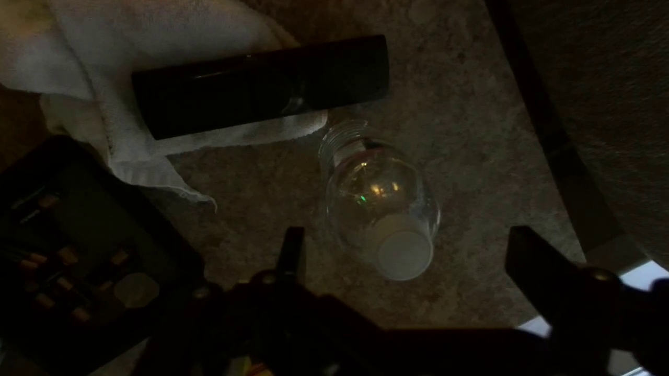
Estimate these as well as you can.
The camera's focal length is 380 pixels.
From the camera's viewpoint, the closer of the surface at (555, 199) and the tray at (170, 243) is the tray at (170, 243).
As far as I can tell, the towel at (104, 96) is two hundred sixty-eight millimetres from the camera.
The bottle at (347, 214) is at a depth of two hundred two millimetres.
The z-distance from the camera to the surface at (623, 107) is two hundred sixty-four millimetres.
